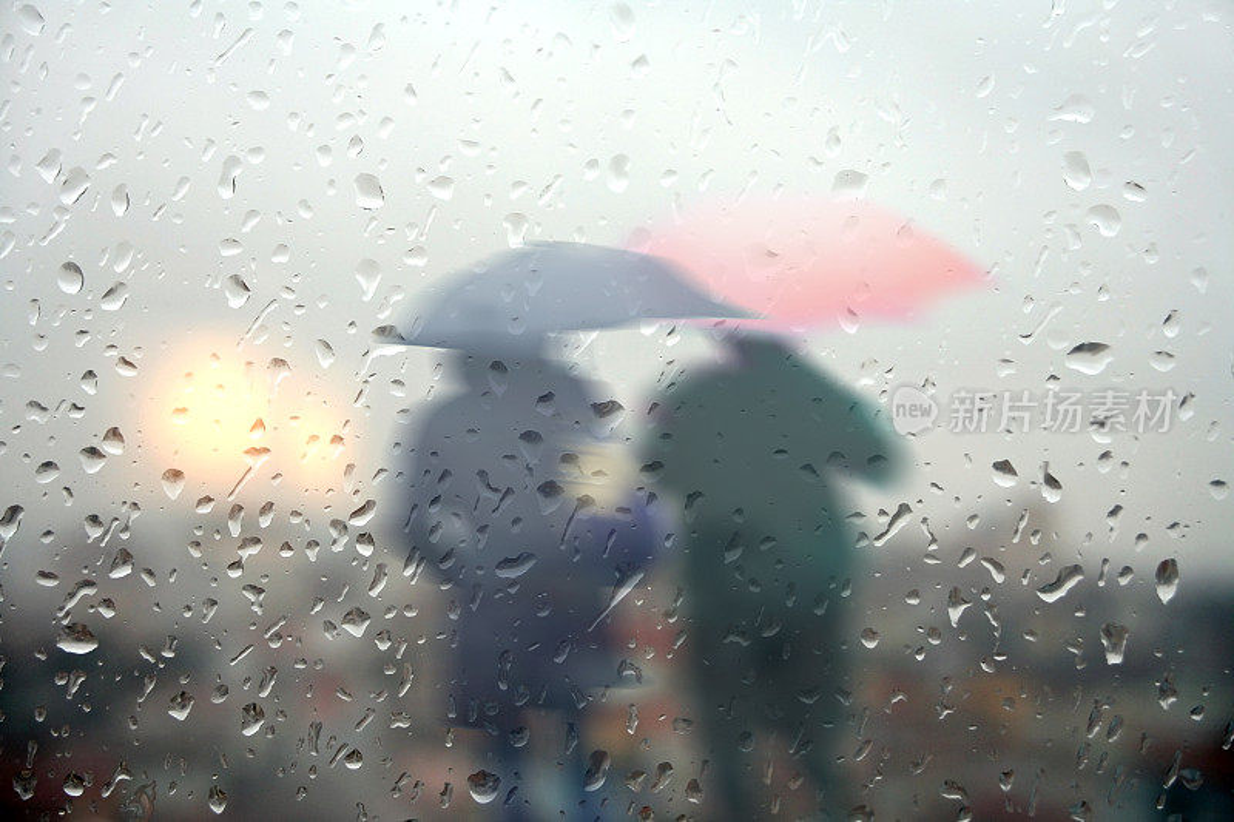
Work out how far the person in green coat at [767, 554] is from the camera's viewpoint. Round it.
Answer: 9 ft
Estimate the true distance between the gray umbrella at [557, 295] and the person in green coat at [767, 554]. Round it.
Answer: 3 ft
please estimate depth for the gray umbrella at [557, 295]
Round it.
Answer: 9 ft
